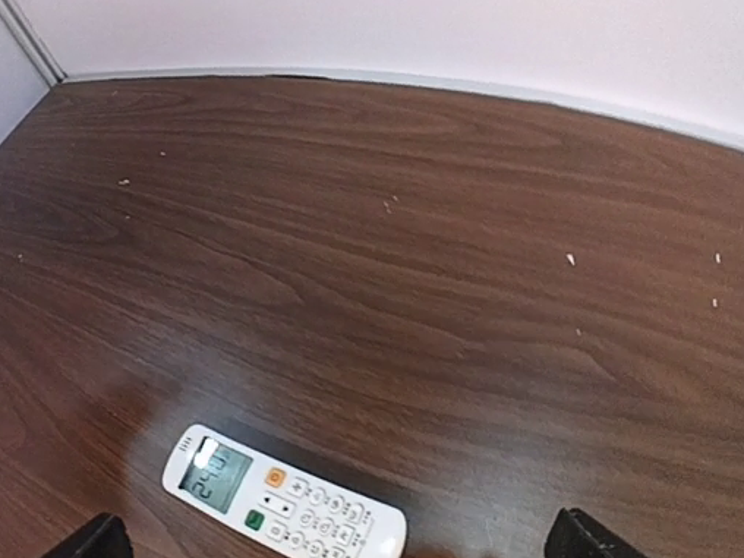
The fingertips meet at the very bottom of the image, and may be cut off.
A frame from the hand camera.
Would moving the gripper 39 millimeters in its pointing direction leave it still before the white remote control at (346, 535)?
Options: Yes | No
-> Yes
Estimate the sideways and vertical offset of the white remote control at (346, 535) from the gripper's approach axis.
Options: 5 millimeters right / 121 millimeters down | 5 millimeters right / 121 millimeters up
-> 5 millimeters right / 121 millimeters down
